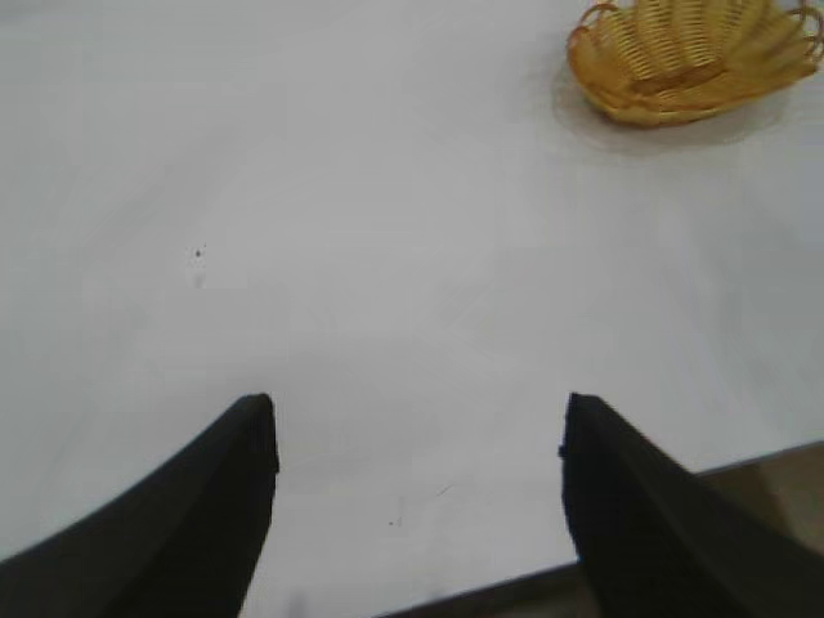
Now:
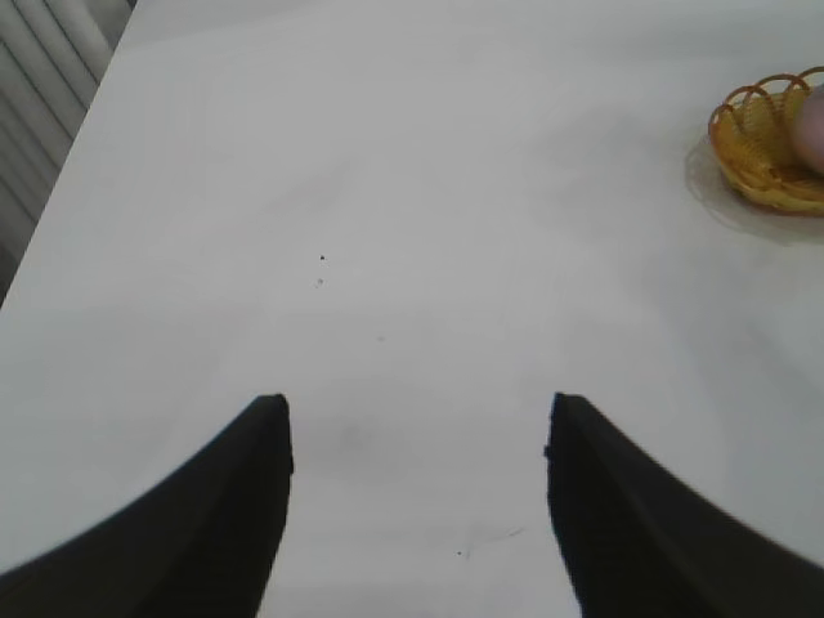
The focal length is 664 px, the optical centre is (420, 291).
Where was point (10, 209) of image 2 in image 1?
out of view
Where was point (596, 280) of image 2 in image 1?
[483, 223]
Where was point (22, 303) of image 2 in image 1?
out of view
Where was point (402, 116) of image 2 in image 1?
[259, 83]
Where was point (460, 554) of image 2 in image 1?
[394, 521]
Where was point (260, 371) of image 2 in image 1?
[156, 380]
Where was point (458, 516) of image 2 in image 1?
[386, 485]
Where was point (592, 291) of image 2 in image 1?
[481, 235]
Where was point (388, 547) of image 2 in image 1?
[321, 531]
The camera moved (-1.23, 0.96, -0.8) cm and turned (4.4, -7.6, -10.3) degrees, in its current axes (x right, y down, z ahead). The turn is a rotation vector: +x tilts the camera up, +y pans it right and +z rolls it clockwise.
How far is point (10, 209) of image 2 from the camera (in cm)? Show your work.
Same point in image 1: out of view, so can't triangulate
Depth by eye ≈ 64.4 cm
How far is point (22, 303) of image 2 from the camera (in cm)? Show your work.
Same point in image 1: out of view, so can't triangulate
Depth by eye ≈ 44.5 cm
